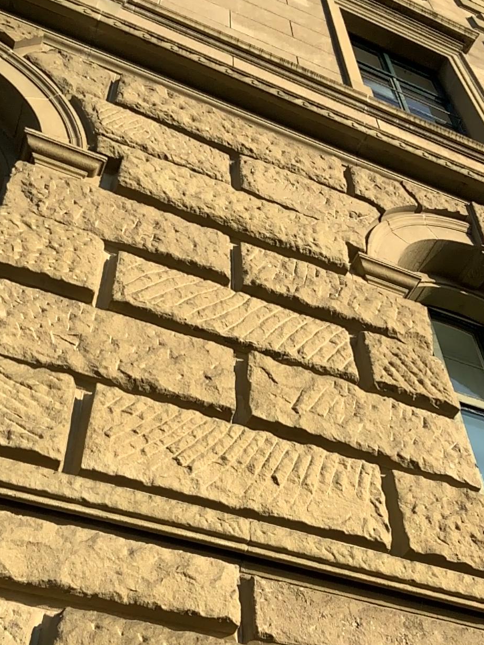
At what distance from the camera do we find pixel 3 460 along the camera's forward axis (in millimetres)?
2826

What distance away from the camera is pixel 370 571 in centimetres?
310

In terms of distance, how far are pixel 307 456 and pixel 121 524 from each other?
0.94m

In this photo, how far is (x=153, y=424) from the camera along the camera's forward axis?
3.24 meters

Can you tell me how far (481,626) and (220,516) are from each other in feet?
3.68

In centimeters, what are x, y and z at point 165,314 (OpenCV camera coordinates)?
(-35, -3, 385)

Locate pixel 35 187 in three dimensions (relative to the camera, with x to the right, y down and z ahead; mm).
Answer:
(-1010, -654, 4194)

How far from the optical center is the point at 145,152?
4987 millimetres

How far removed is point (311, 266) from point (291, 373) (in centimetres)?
109

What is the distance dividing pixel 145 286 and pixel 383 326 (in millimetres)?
1373

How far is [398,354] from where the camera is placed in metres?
4.39

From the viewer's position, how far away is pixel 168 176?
488 centimetres

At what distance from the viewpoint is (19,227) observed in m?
3.87

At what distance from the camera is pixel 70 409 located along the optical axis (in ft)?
10.2

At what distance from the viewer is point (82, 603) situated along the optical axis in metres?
2.56

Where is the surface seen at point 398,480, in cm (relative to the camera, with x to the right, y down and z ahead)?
(67, 68, 357)

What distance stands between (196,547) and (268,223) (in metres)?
2.50
